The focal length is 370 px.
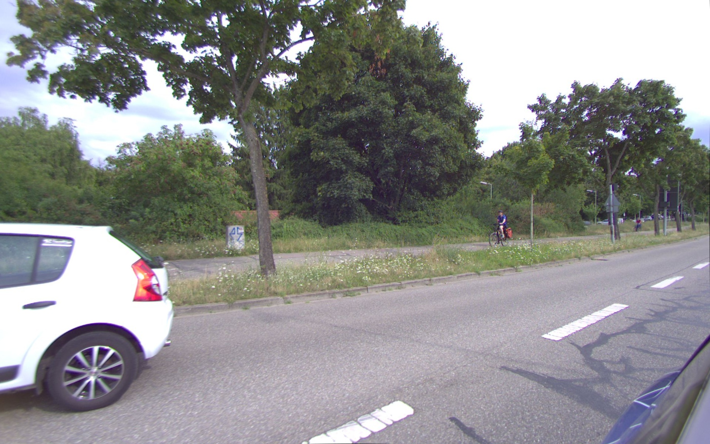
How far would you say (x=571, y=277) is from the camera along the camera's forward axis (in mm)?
9975

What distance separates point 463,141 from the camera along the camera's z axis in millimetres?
18966

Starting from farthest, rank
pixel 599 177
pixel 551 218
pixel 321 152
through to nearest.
pixel 551 218, pixel 599 177, pixel 321 152

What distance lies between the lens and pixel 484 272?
10670mm

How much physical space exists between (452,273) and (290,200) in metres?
12.1

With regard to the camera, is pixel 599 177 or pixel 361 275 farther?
pixel 599 177

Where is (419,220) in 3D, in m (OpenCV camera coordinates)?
(3.92, 0.15, 20.68)

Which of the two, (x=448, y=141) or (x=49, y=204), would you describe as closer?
(x=49, y=204)

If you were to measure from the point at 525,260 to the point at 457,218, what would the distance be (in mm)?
10064

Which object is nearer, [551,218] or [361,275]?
[361,275]

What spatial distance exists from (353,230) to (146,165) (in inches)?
353

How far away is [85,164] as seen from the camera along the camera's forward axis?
35.2 m

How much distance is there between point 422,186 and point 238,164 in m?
22.8

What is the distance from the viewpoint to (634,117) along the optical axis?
68.4 feet

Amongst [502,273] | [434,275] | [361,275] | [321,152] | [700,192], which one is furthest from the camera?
[700,192]

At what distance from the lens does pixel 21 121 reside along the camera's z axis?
3363 centimetres

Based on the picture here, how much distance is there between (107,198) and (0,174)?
307cm

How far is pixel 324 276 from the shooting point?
8.49 m

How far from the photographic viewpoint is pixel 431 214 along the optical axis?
67.4 ft

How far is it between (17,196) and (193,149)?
17.8 ft

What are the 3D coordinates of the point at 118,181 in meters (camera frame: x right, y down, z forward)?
(-9.03, -1.36, 14.30)

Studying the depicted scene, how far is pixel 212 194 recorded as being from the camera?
1488 cm

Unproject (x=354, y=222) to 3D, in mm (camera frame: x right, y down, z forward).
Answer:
(212, 213, 18145)
